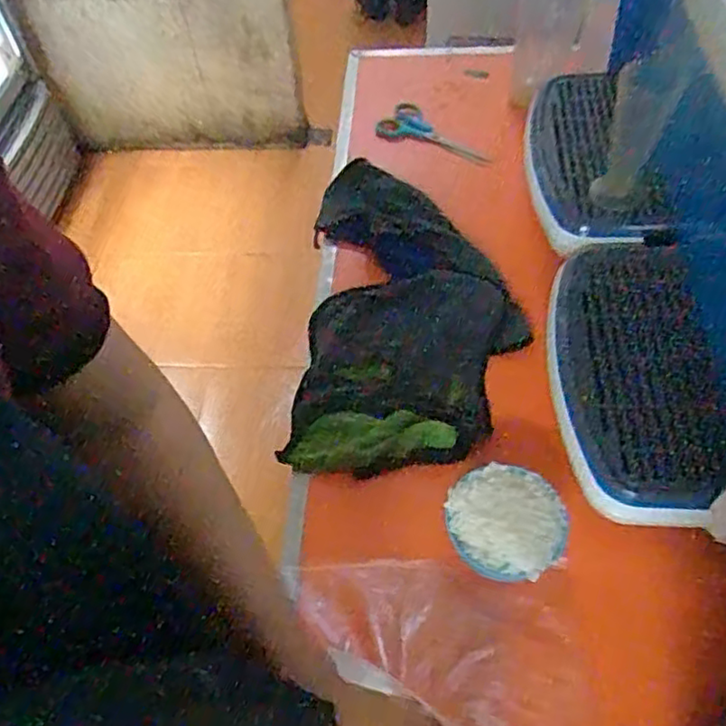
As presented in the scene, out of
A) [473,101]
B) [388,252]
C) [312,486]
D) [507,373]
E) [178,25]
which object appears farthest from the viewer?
[178,25]

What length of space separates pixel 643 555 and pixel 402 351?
0.284 meters

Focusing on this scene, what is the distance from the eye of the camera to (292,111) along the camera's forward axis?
72.32 inches

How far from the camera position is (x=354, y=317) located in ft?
2.215

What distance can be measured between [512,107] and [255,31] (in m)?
1.156

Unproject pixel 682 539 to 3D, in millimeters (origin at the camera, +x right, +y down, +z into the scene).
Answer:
(244, 135, 494)

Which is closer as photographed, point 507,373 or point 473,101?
point 507,373

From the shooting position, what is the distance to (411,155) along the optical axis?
88.4 centimetres

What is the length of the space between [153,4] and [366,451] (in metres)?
1.654

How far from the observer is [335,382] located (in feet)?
2.086

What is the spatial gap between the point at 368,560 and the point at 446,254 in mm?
326

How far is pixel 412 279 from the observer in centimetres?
68.8

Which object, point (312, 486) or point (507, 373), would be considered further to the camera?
point (507, 373)

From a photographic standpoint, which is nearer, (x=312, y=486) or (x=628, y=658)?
(x=628, y=658)

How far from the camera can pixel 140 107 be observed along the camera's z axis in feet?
6.340

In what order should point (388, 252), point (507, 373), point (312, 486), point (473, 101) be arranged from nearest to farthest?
point (312, 486), point (507, 373), point (388, 252), point (473, 101)

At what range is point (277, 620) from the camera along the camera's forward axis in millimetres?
369

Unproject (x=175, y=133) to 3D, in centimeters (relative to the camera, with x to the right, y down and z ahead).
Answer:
(-56.4, -69.0, 200.4)

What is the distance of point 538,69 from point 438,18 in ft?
0.513

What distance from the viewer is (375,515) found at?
55.2 centimetres

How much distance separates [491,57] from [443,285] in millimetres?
298

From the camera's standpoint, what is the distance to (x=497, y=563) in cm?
47.7

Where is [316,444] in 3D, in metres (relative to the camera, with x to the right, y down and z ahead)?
(-0.041, 0.074, 0.583)
